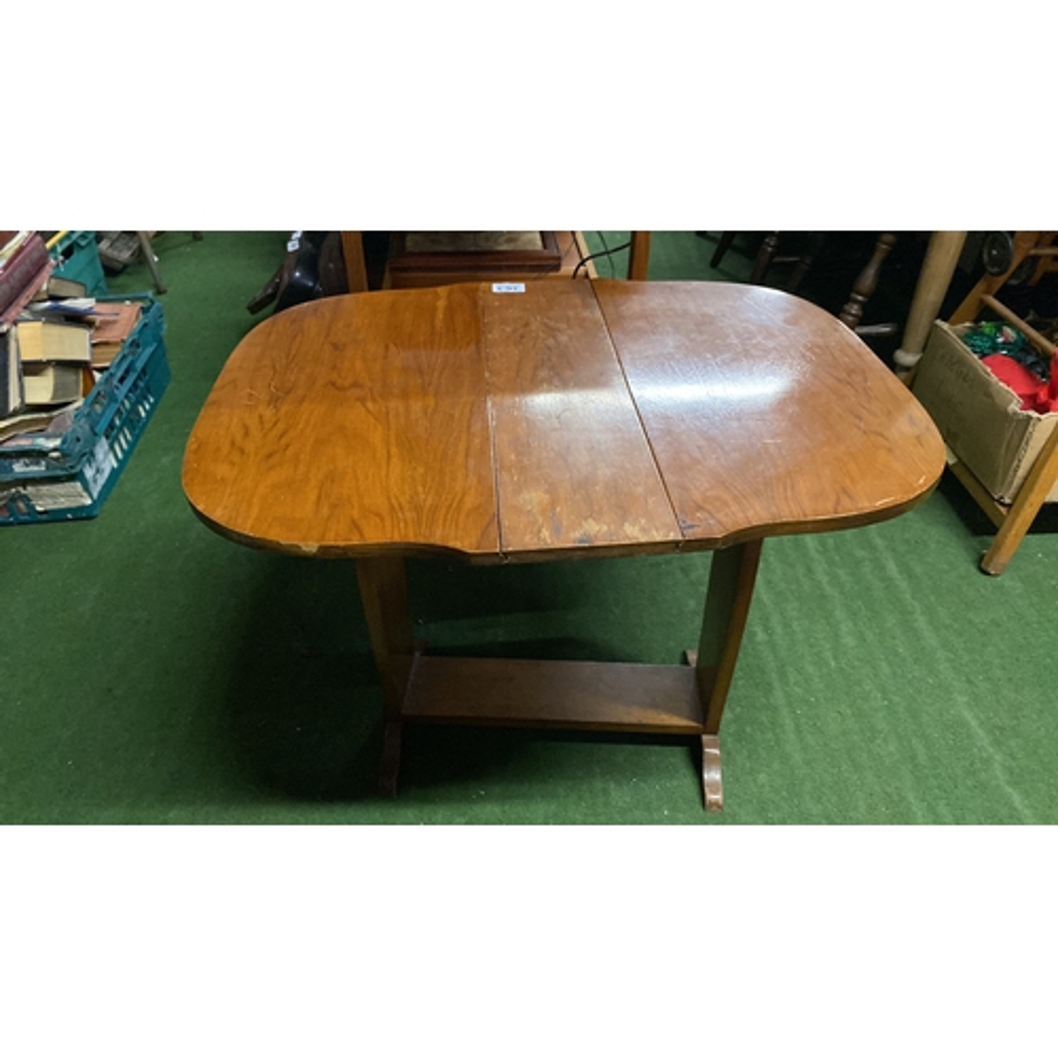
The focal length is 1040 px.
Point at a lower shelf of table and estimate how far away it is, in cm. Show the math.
Location: (555, 695)
Edges: (407, 690), (699, 701)
Span in pixels = √((699 - 407)² + (701 - 690)²) = 292 px
Physical span ≈ 44.6 cm
Distance from the camera = focal length · physical span / span in pixels = 1040 · 44.6 / 292 = 158.8 cm
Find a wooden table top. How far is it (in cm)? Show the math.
Location: (553, 426)
Edges: (191, 439), (927, 420)
Span in pixels = √((927 - 191)² + (439 - 420)²) = 736 px
Physical span ≈ 88.7 cm
Distance from the camera = focal length · physical span / span in pixels = 1040 · 88.7 / 736 = 125.3 cm
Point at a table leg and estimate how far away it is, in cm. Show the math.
Location: (722, 650)
Edges: (705, 809), (737, 544)
Span in pixels = √((737 - 705)² + (809 - 544)²) = 267 px
Physical span ≈ 37.2 cm
Distance from the camera = focal length · physical span / span in pixels = 1040 · 37.2 / 267 = 144.9 cm
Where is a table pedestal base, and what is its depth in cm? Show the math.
Location: (561, 678)
Edges: (379, 673), (731, 673)
Span in pixels = 731 - 379 = 352 px
Physical span ≈ 53.1 cm
Distance from the camera = focal length · physical span / span in pixels = 1040 · 53.1 / 352 = 156.9 cm
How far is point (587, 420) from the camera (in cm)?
126.4
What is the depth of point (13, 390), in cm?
190.5
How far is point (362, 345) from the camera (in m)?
1.387
